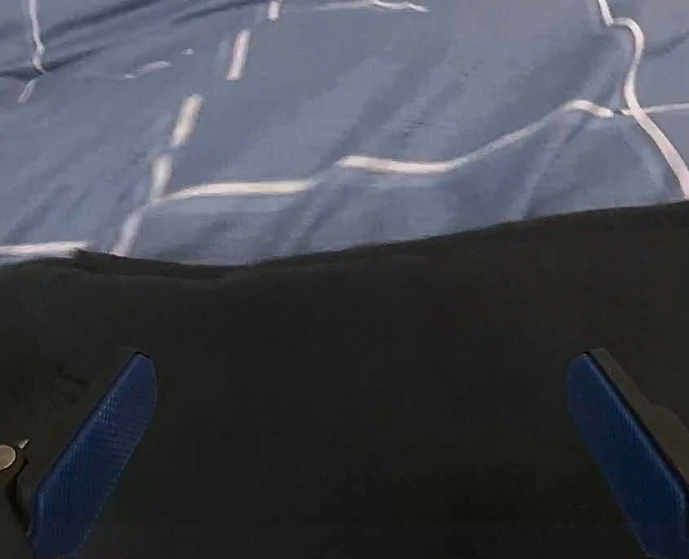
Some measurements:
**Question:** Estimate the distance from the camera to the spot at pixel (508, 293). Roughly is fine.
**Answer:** 18 centimeters.

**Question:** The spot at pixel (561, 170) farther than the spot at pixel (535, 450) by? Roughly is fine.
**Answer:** 10 centimeters.

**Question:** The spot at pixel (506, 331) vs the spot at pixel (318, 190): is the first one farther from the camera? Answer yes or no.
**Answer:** No.

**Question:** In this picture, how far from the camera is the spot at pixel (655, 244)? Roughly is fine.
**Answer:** 18 centimeters.

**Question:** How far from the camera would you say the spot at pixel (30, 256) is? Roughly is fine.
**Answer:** 28 centimeters.

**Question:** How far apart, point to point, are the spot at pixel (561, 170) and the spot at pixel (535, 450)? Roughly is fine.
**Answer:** 16 centimeters.

